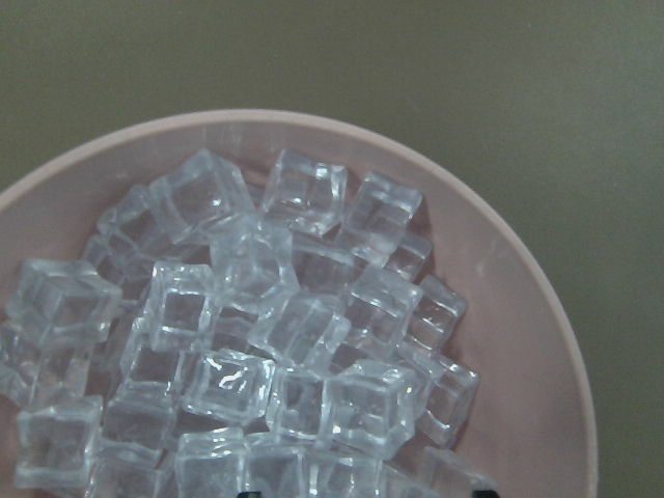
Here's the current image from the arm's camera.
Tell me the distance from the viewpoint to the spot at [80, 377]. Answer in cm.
15.6 cm
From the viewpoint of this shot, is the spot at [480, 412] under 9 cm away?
no
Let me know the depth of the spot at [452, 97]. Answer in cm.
25.2 cm
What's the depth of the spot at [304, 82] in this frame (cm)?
23.8 cm
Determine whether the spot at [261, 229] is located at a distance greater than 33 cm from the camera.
no
